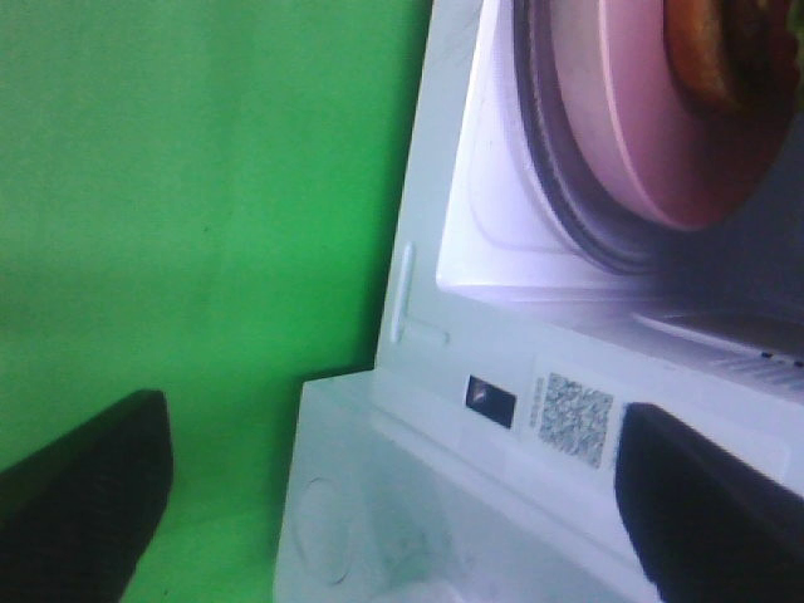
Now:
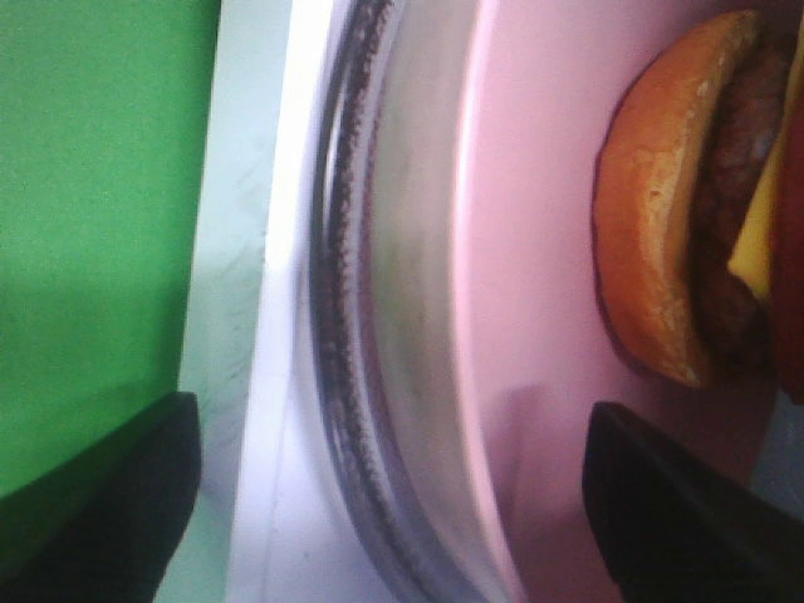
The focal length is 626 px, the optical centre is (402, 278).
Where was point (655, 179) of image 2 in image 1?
out of view
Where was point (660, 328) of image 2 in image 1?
[701, 47]
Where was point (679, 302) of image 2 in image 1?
[713, 26]
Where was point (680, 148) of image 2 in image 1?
out of view
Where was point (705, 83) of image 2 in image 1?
out of view
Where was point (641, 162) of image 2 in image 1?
out of view
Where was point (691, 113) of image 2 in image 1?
out of view
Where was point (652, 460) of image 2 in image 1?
on the gripper
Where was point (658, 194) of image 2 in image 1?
out of view
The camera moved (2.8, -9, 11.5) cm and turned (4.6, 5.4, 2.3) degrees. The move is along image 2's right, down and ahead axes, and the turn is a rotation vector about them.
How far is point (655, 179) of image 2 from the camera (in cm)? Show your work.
Match in image 1: out of view, so can't triangulate
Depth: about 15.4 cm
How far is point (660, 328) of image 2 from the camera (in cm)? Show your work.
Match in image 1: (701, 47)
Lens distortion: small
With the camera's turn undone = (701, 47) rotated by (-4.6, -5.4, -2.3) degrees = (617, 100)
Disparity in y = 100 - 328 = -228 px
Pixels from centre = 100 - 278 = -178 px
Depth = (focal length * move down - pixels from centre * move ahead) / disparity = (626 * (-9) - (-178) * 11.5) / (-228) = (-5634 - (-2047)) / (-228) = -3587 / (-228) = 15.7 cm
